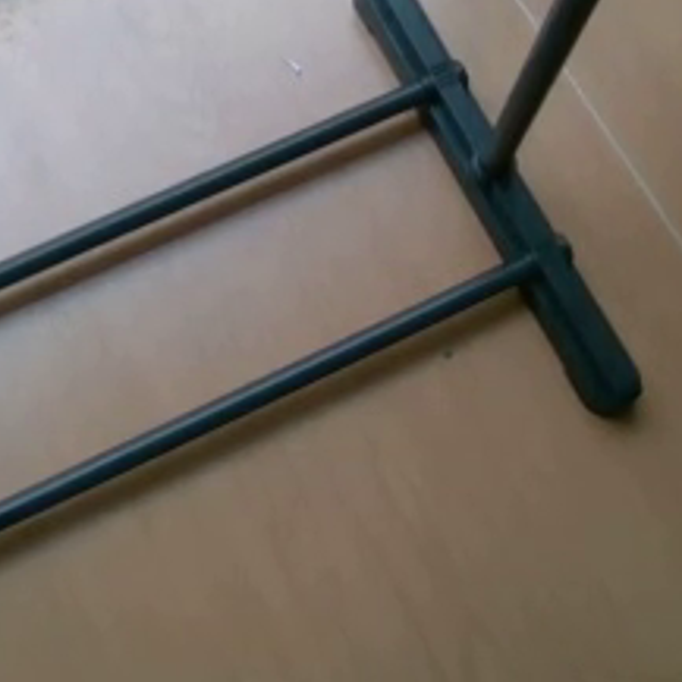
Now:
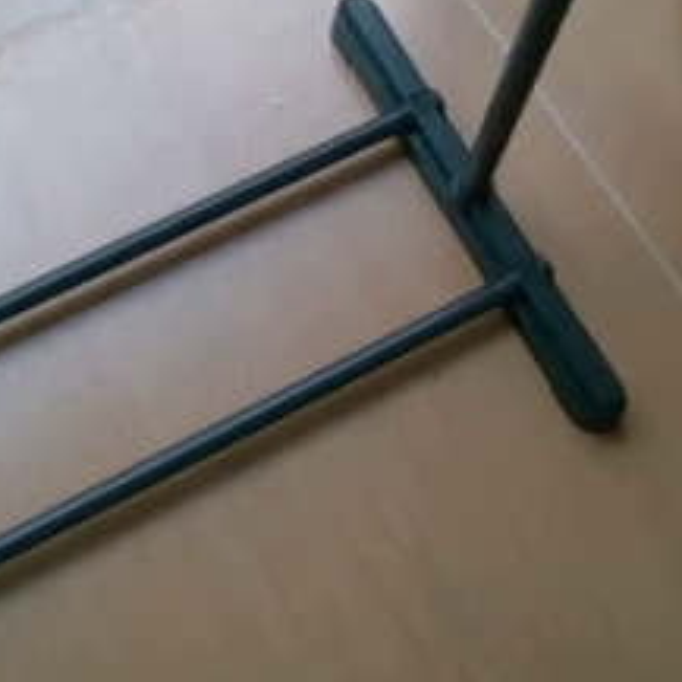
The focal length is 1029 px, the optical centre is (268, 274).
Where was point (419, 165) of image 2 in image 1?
[439, 138]
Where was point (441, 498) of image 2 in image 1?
[448, 477]
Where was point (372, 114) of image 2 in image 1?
[393, 85]
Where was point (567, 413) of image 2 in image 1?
[580, 397]
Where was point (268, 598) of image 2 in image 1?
[271, 572]
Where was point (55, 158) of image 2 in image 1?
[67, 118]
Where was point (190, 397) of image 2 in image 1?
[198, 367]
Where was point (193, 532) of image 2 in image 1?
[197, 503]
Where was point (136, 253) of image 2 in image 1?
[148, 218]
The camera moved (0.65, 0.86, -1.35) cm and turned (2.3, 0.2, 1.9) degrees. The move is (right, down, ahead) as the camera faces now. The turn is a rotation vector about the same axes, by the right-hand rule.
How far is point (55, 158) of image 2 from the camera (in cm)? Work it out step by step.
Match in image 1: (67, 118)
Lens distortion: small
Corrected for the turn = (67, 118) rotated by (-2.3, -0.2, -1.9) degrees = (60, 167)
Disparity in y = 167 - 158 = 9 px, too small to triangulate
Depth by eye ~ 85.0 cm
